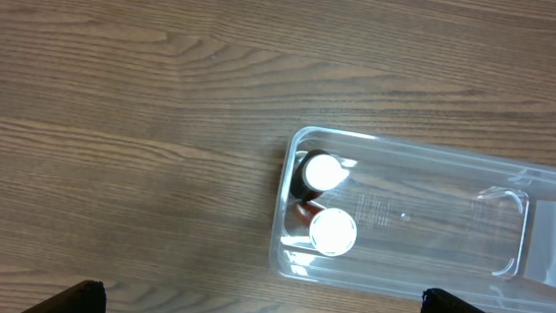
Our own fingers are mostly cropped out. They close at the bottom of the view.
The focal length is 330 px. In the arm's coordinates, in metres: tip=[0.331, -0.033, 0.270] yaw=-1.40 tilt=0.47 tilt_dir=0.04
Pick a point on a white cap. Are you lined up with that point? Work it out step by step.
White cap: at (333, 230)
Spot straight below the gripper: (243, 216)
Error right in the picture ≈ 0.062 m
Error up in the picture ≈ 0.002 m
Picture right, in the arm's axes = (cos(yaw), sin(yaw)) = (cos(-1.40), sin(-1.40)) = (0.170, -0.985)
Picture up, in the arm's axes = (-sin(yaw), cos(yaw)) = (0.985, 0.170)
Move = error right × picture right + error up × picture up = 0.062 × (0.170, -0.985) + 0.002 × (0.985, 0.170) = (0.013, -0.061) m
Goal = tip + move = (0.331, -0.033) + (0.013, -0.061) = (0.344, -0.094) m
Distance to move = √(0.013² + (-0.061)²) = 0.062 m
Lined up (within 0.02 m)? 0.062 ≥ 0.02, so no
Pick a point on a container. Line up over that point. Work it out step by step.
Container: at (469, 218)
Spot straight below the gripper: (243, 216)
Error right in the picture ≈ 0.267 m
Error up in the picture ≈ -0.001 m
Picture right, in the arm's axes = (cos(yaw), sin(yaw)) = (cos(-1.40), sin(-1.40)) = (0.170, -0.985)
Picture up, in the arm's axes = (-sin(yaw), cos(yaw)) = (0.985, 0.170)
Move = error right × picture right + error up × picture up = 0.267 × (0.170, -0.985) + (-0.001) × (0.985, 0.170) = (0.044, -0.263) m
Goal = tip + move = (0.331, -0.033) + (0.044, -0.263) = (0.375, -0.296) m
Distance to move = √(0.044² + (-0.263)²) = 0.267 m
Lined up before the move (within 0.02 m)? 0.267 ≥ 0.02, so no
